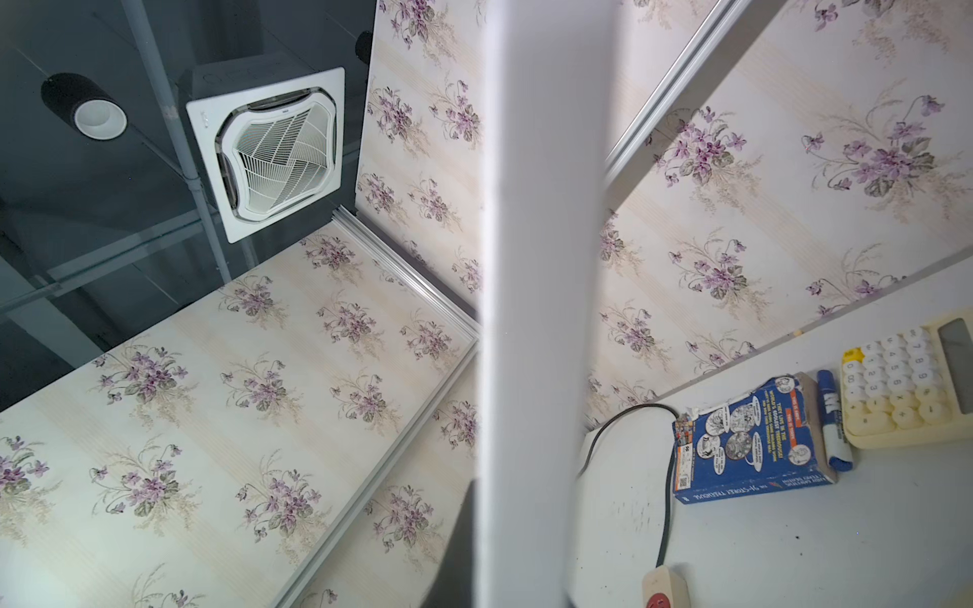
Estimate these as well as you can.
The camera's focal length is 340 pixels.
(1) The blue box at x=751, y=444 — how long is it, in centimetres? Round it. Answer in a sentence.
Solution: The true length of the blue box at x=751, y=444, not its pixel size, is 19 cm.
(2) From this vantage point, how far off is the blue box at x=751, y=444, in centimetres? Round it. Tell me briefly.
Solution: The blue box at x=751, y=444 sits 44 cm from the camera.
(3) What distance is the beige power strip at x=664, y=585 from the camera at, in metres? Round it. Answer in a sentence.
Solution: From the viewpoint of this photo, the beige power strip at x=664, y=585 is 0.41 m away.
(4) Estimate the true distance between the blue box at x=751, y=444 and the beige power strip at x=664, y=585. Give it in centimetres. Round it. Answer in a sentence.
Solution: As the crow flies, the blue box at x=751, y=444 to the beige power strip at x=664, y=585 is 20 cm.
